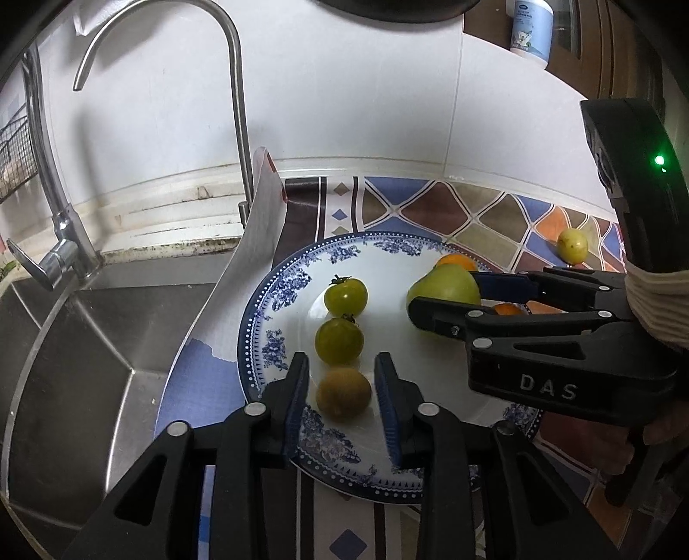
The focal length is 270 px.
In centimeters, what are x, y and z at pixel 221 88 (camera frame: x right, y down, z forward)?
(-13.1, -22.3, 20.2)

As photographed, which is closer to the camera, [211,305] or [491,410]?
[491,410]

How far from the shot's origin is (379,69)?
20.5 centimetres

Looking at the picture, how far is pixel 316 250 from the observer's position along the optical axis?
0.220 m

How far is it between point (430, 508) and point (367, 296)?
0.480ft

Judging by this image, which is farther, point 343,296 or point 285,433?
point 343,296

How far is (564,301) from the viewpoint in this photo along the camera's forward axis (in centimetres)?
11.4

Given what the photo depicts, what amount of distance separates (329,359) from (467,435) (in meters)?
0.089

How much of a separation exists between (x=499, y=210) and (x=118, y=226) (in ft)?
1.768

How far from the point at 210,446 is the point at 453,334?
11.2 centimetres

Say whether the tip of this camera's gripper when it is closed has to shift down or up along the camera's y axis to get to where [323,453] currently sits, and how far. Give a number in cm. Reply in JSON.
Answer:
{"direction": "down", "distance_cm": 4.1}

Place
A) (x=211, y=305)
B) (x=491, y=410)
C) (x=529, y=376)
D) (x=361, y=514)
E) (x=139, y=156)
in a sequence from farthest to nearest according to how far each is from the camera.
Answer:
(x=139, y=156) > (x=211, y=305) > (x=491, y=410) > (x=361, y=514) > (x=529, y=376)

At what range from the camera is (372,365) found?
0.509 ft

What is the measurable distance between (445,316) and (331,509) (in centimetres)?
11.2

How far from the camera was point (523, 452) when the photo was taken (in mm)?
52

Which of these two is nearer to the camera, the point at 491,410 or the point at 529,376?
the point at 529,376

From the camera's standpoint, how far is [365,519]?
92 mm

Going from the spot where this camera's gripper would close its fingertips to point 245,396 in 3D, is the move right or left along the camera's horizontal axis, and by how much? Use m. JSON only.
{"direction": "left", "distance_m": 0.050}

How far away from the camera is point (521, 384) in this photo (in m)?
0.069

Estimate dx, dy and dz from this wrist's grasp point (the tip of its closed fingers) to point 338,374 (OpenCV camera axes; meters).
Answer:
(-0.001, 0.005, -0.003)

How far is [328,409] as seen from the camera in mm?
123

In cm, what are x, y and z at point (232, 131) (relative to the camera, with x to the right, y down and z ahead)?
(-12.4, -18.4, 24.2)

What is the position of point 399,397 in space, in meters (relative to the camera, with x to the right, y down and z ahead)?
(0.020, 0.036, 0.085)

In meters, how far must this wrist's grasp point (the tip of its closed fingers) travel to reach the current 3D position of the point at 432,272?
0.075

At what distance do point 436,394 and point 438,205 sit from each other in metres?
0.230

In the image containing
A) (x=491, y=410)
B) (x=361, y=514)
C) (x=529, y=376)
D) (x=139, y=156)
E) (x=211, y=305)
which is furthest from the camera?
(x=139, y=156)

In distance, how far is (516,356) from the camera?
2.81 inches
